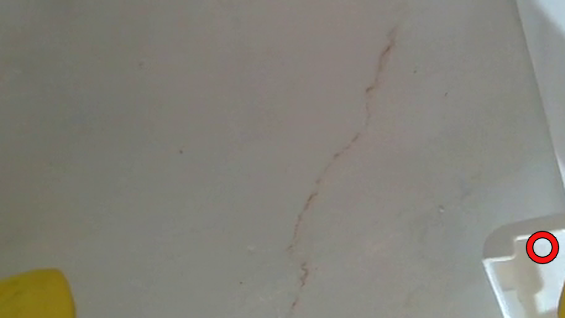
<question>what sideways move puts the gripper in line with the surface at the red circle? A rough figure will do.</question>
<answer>right 6 centimetres</answer>
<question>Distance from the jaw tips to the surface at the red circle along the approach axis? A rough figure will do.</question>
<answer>3 centimetres</answer>
